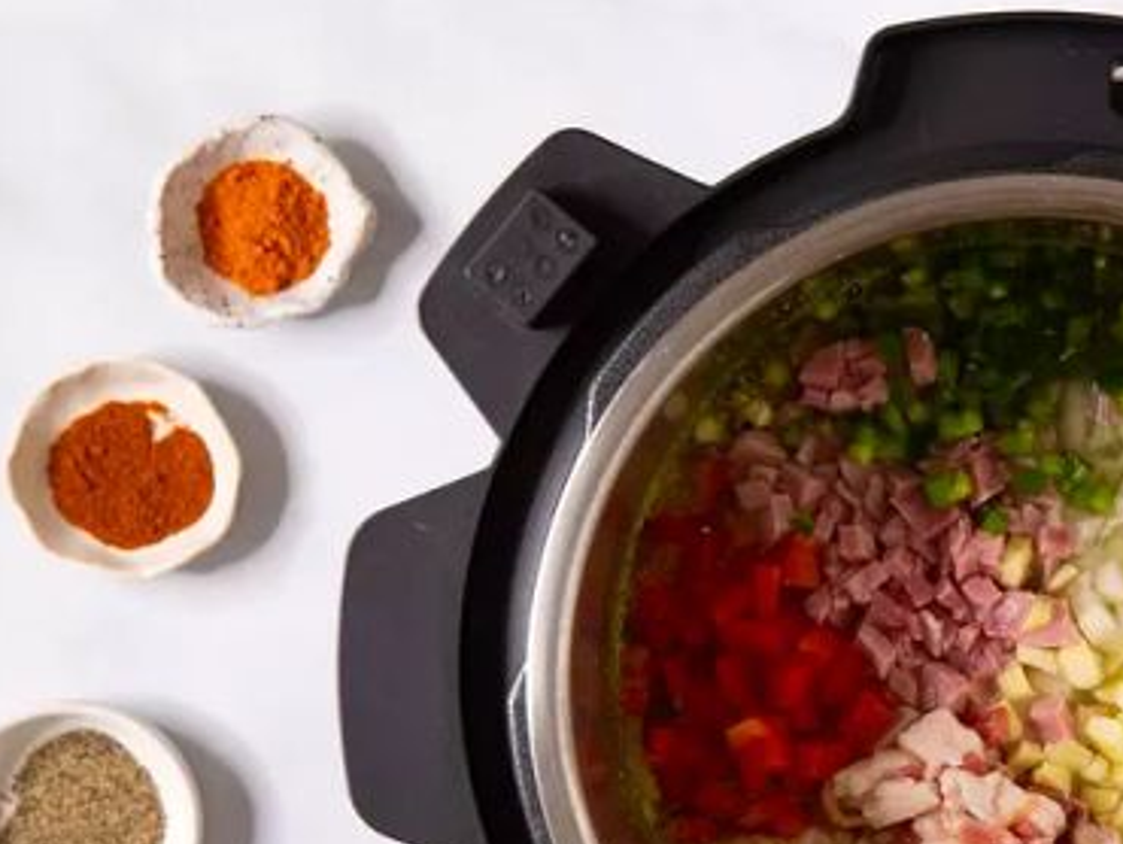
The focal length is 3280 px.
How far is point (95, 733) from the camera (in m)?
0.876
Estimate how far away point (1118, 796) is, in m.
0.813
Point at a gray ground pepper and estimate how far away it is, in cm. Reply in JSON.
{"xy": [77, 827], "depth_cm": 88.0}
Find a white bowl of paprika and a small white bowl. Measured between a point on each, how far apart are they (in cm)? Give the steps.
White bowl of paprika: pixel (125, 469), depth ≈ 87.3 cm
Small white bowl: pixel (122, 393), depth ≈ 87.3 cm
Gap across the image ≈ 2.0 cm
Depth gap = 87.3 - 87.3 = 0.0 cm
Straight-line distance = √(gap across the image² + depth gap²) = √(2.0² + 0.0²) = 2.0 cm
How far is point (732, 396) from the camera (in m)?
0.783
